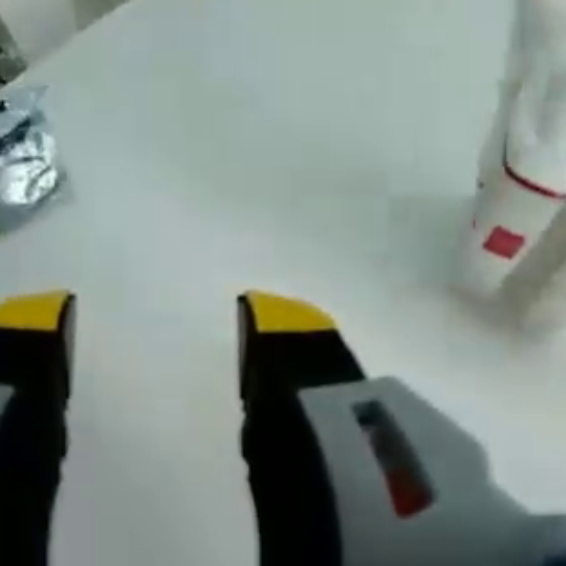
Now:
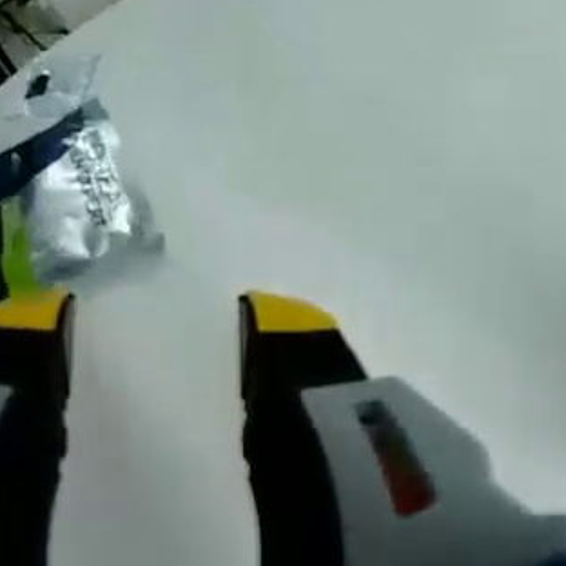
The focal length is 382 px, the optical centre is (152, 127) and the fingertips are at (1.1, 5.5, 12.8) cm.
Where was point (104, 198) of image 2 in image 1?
[38, 170]
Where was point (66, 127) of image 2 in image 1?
[18, 131]
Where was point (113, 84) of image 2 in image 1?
[63, 107]
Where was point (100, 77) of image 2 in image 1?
[48, 97]
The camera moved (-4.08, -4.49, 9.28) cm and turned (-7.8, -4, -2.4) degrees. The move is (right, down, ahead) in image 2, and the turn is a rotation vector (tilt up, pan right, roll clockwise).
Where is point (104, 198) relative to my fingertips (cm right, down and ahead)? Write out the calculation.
In image 1: (38, 170)
Lens distortion: small
Corrected for the turn = (38, 170) rotated by (7.8, 4, 2.4) degrees = (66, 113)
Shift in y = 113 - 198 = -85 px
Pixels from centre = 113 - 127 = -14 px
Depth = (focal length * move down - pixels from centre * move ahead) / shift = (382 * (-4.49) - (-14) * 9.28) / (-85) = (-1715.18 - (-129.92)) / (-85) = -1585.26 / (-85) = 18.7 cm
Right of the camera = (x - centre x) * depth / focal length = (104 - 152) * 18.7 / 382 = -2.3 cm
Down from the camera = (y - centre y) * depth / focal length = (198 - 127) * 18.7 / 382 = 3.5 cm
From the fingertips = (right, down, depth) - fingertips = (-2.3, 3.5, 18.7) - (1.1, 5.5, 12.8) = (-3.4, -2.0, 5.9) cm
Between the fingers? no
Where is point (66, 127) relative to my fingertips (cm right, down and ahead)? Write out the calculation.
In image 1: (18, 131)
Lens distortion: small
Corrected for the turn = (18, 131) rotated by (7.8, 4, 2.4) degrees = (47, 74)
Shift in y = 74 - 127 = -53 px
Pixels from centre = 74 - 127 = -53 px
Depth = (focal length * move down - pixels from centre * move ahead) / shift = (382 * (-4.49) - (-53) * 9.28) / (-53) = (-1715.18 - (-491.84)) / (-53) = -1223.34 / (-53) = 23.1 cm
Right of the camera ~ -5.4 cm
Down from the camera ~ 0.0 cm
From the fingertips = (right, down, depth) - fingertips = (-5.4, 0.0, 23.1) - (1.1, 5.5, 12.8) = (-6.5, -5.5, 10.3) cm
Between the fingers? no
